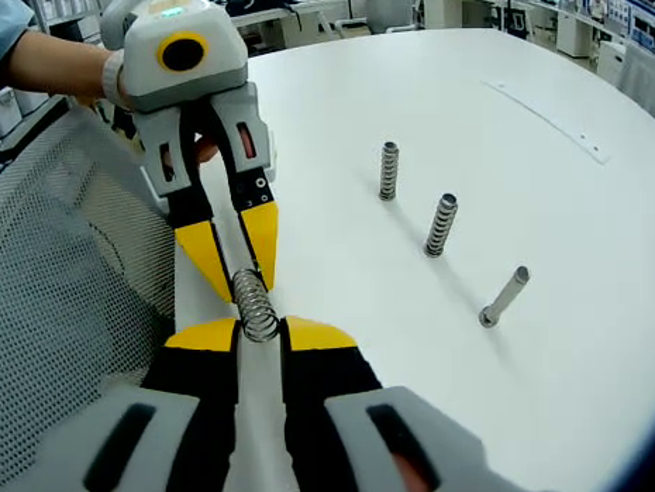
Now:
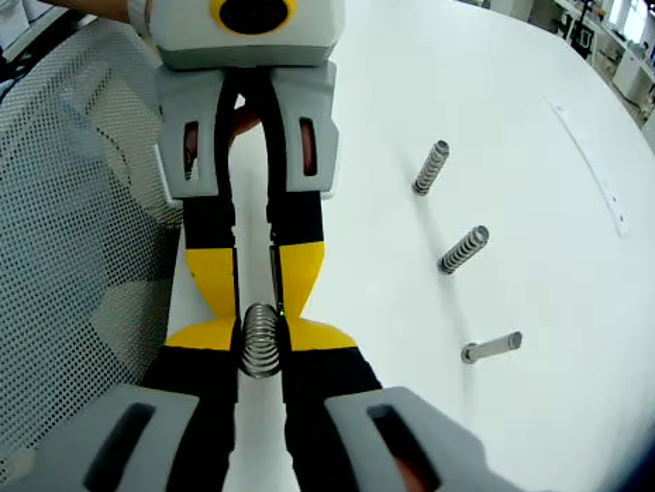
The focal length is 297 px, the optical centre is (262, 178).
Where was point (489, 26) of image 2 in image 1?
[420, 42]
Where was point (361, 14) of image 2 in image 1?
[297, 69]
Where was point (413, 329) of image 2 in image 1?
[418, 311]
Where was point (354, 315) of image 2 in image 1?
[354, 316]
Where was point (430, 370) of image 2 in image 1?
[451, 343]
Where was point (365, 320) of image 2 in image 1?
[367, 318]
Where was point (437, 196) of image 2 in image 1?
[403, 195]
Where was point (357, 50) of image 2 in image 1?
[302, 101]
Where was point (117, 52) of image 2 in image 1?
[90, 139]
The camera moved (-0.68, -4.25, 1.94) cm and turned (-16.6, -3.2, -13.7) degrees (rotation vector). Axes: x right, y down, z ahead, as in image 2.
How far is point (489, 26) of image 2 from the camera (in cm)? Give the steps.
In image 1: (420, 42)
Lens distortion: too large to triangulate
Depth: about 50.8 cm
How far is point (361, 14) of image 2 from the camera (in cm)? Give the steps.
In image 1: (297, 69)
Lens distortion: too large to triangulate
Depth: about 49.6 cm
